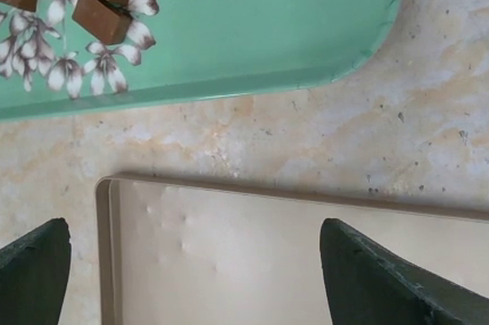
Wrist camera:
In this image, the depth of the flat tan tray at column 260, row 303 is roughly 30.2cm.
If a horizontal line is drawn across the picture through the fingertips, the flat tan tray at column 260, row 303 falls below it.
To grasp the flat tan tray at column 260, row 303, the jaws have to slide right.
